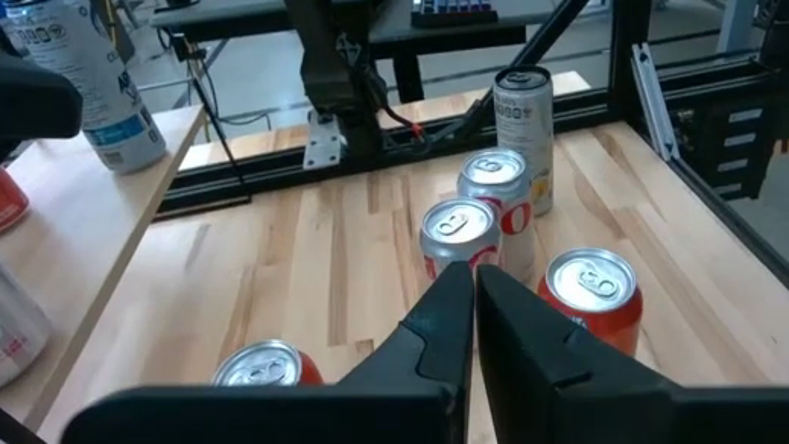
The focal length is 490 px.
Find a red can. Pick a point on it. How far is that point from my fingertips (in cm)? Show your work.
Where the fingertips would meet: pixel (474, 283), depth ≈ 11.0 cm
Red can: pixel (266, 362), depth ≈ 29.2 cm
Ahead = object depth - fingertip depth = 29.2 - 11.0 = 18.2 cm
Right of the fingertips ≈ -10.6 cm
Down from the fingertips ≈ 7.9 cm
Straight-line distance = √(ahead² + right² + down²) = √(18.2² + (-10.6)² + 7.9²) = 22.5 cm
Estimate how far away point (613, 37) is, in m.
0.619
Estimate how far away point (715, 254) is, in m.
0.466
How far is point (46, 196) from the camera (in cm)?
44.6
